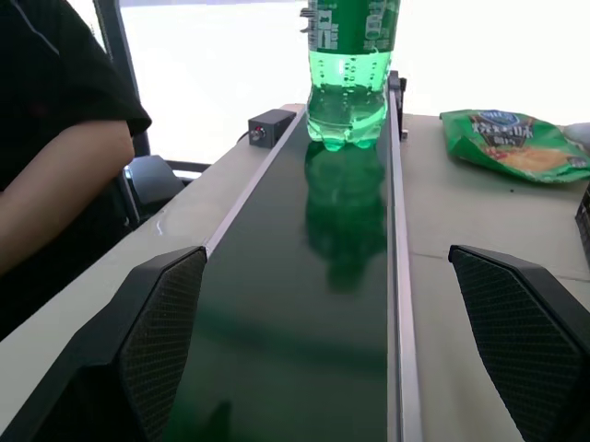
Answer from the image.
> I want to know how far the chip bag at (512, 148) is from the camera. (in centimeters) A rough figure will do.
40 centimeters
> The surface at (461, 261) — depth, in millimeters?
96 millimeters
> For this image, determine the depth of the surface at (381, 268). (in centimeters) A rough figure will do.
16 centimeters
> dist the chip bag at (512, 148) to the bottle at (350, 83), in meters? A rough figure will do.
0.25 meters
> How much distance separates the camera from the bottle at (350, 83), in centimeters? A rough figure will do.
26 centimeters
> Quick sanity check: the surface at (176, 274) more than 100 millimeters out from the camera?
No
